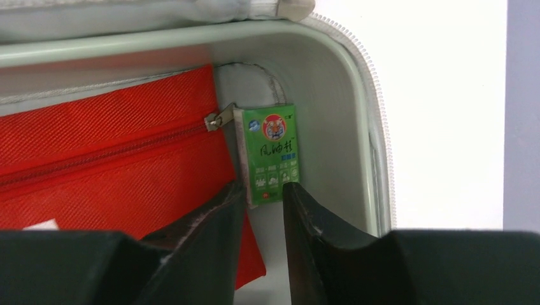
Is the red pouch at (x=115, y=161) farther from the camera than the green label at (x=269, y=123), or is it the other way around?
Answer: the green label
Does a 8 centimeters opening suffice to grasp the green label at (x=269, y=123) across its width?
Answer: yep
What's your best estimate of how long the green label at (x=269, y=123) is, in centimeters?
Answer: 5.6 centimeters
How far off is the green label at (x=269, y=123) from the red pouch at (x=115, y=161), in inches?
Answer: 3.1 inches
